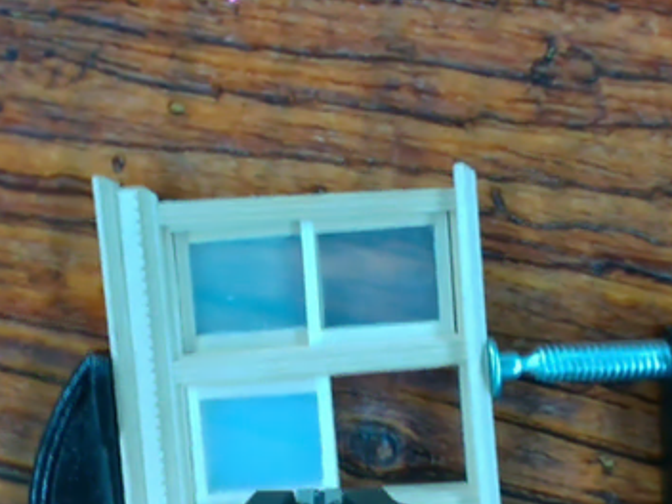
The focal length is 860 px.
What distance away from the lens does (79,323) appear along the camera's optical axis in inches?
14.04

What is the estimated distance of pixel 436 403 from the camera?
0.357 metres

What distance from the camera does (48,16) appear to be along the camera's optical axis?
1.153 feet

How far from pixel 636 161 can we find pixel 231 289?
0.172 m

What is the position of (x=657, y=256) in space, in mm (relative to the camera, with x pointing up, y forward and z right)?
(-2, 354, 131)

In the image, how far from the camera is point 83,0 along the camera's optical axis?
1.152 ft

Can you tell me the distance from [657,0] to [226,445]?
0.816 feet

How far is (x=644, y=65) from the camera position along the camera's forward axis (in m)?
0.351

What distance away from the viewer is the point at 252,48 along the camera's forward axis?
0.351m

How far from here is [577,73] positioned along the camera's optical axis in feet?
1.152

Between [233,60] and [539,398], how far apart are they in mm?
187

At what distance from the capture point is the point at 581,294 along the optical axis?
1.164 ft

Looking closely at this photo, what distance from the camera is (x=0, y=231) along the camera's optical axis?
355mm

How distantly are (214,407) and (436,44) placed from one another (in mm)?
172

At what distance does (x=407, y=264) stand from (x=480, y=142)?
0.190ft

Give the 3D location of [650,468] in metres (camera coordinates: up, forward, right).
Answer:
(-0.090, 0.356, 0.130)

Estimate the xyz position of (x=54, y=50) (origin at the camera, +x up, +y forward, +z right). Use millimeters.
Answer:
(81, 352, -114)

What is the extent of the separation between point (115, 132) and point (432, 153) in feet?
0.425
